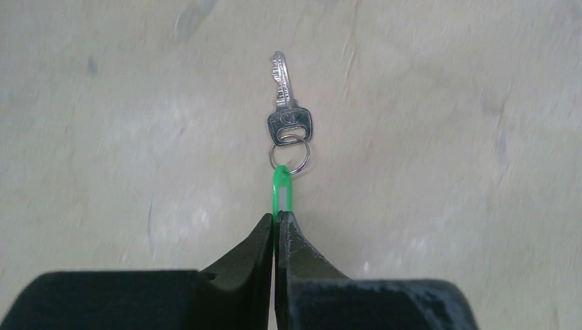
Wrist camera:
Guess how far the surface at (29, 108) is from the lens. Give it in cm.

It's roughly 16.9 centimeters from the lens.

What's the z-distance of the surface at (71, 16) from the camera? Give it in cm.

Looks like 16.9 centimeters.

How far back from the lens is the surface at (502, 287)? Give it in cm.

Its depth is about 16.5 centimeters.

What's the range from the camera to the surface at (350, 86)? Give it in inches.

About 6.6 inches from the camera.

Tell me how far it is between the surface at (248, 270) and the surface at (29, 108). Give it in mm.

About 179 millimeters apart.

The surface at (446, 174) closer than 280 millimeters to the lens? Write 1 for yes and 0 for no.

1

